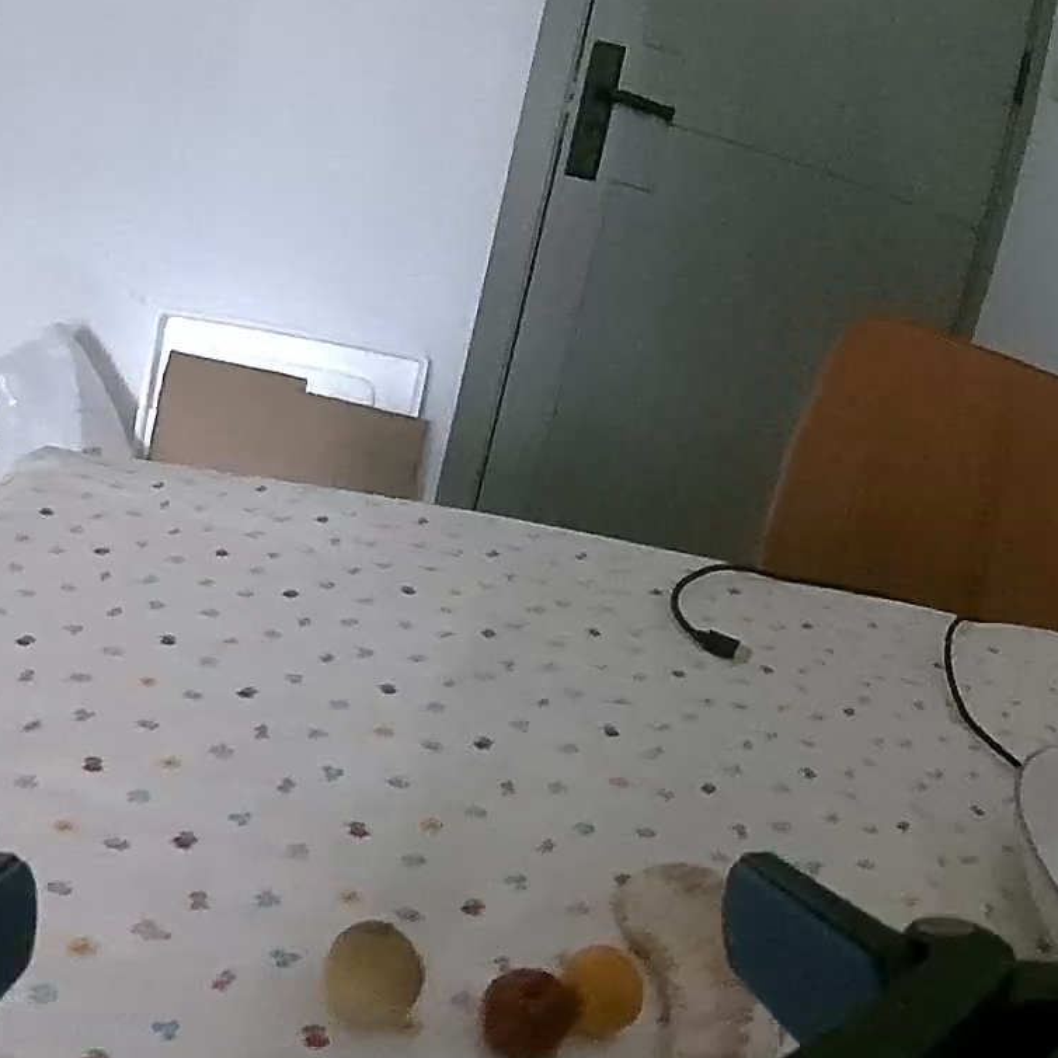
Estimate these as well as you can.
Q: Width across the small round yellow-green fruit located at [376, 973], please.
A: Something like 2.5 cm.
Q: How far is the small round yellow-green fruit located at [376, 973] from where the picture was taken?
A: 25.1 cm.
